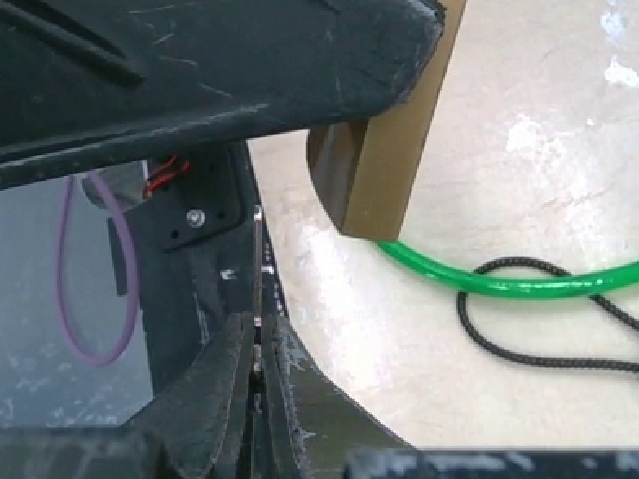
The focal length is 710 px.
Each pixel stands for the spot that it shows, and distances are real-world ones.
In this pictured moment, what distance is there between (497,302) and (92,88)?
0.373m

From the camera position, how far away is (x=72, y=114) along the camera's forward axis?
8.9cm

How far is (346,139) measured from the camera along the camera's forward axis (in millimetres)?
104

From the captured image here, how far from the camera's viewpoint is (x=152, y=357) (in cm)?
50.6

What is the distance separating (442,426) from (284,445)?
0.365 metres

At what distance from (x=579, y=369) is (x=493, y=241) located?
0.088 m

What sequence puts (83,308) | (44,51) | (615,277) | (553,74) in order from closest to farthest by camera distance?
(44,51)
(615,277)
(553,74)
(83,308)

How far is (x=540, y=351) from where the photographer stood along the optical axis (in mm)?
415

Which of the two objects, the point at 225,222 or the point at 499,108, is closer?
the point at 499,108

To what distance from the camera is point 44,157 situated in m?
0.088

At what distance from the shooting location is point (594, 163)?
0.430 m

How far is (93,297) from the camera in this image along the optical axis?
0.541m

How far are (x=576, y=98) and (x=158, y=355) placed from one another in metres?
0.328

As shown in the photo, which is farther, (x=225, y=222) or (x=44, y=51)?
(x=225, y=222)

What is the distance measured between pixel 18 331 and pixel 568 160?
1.411 feet

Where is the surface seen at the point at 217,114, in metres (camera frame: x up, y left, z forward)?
(0.016, 0.013, 0.089)

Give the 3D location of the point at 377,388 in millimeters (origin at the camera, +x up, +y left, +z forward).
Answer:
(-92, -35, 446)

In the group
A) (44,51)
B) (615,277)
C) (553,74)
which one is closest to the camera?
(44,51)

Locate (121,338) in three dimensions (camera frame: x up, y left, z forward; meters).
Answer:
(-0.074, 0.149, 0.523)

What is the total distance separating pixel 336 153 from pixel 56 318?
494mm

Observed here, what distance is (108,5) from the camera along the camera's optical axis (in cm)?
8.3

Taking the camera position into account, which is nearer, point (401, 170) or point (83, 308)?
point (401, 170)

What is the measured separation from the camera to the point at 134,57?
8.6 centimetres
